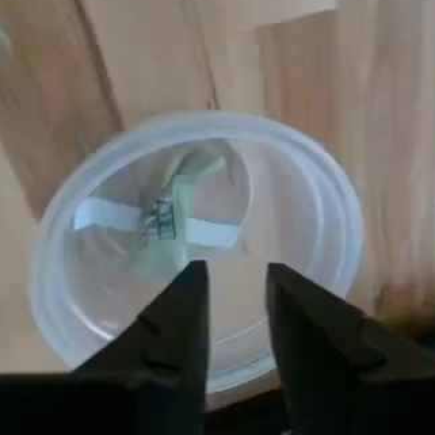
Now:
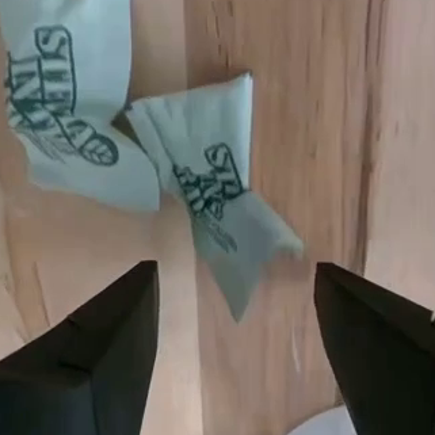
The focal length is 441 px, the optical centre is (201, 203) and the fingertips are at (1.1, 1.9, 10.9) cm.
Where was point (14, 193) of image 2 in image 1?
out of view
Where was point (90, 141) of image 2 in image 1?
out of view
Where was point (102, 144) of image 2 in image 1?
out of view
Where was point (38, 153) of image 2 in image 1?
out of view
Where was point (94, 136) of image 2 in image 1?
out of view
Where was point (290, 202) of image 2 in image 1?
[11, 13]
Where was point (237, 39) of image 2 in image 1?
out of view
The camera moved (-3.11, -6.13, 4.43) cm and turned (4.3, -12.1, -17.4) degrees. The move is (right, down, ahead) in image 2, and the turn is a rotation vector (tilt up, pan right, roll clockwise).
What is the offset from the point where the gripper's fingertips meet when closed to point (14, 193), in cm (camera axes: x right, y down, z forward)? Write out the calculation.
Match in image 1: out of view, so can't triangulate
Depth by eye ≈ 10.9 cm
Right of the camera = (x − centre x) × depth / focal length = (14 − 201) × 10.9 / 441 = -4.6 cm
Down from the camera = (y − centre y) × depth / focal length = (193 − 203) × 10.9 / 441 = -0.2 cm
From the fingertips = (right, down, depth) − fingertips = (-4.6, -0.2, 10.9) − (1.1, 1.9, 10.9) = (-5.7, -2.1, 0.0) cm
Between the fingers? no
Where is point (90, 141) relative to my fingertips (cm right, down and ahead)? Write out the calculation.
Match in image 1: out of view, so can't triangulate
Depth by eye ≈ 9.2 cm
Right of the camera = (x − centre x) × depth / focal length = (90 − 201) × 9.2 / 441 = -2.3 cm
Down from the camera = (y − centre y) × depth / focal length = (141 − 203) × 9.2 / 441 = -1.3 cm
From the fingertips = (right, down, depth) − fingertips = (-2.3, -1.3, 9.2) − (1.1, 1.9, 10.9) = (-3.4, -3.2, -1.7) cm
Between the fingers? no
